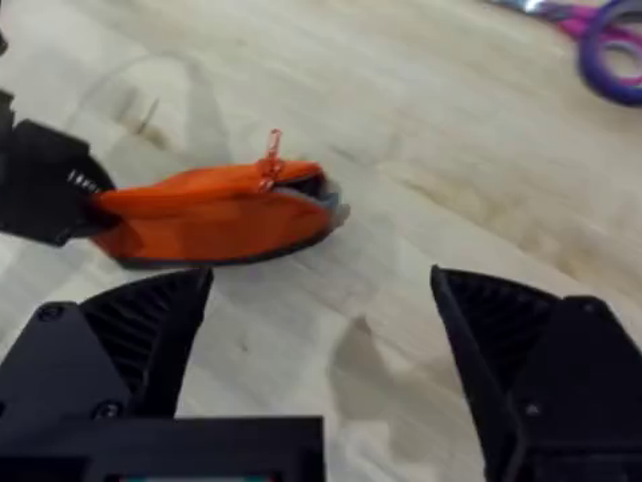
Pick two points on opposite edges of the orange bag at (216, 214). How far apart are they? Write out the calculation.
Physical span: about 21.6 cm
Endpoints: (109, 254), (324, 176)
Apparent span = sqrt((324 - 109)^2 + (254 - 176)^2) = 229 px
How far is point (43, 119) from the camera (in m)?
0.564
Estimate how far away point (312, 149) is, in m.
0.492
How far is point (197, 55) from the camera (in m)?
0.544
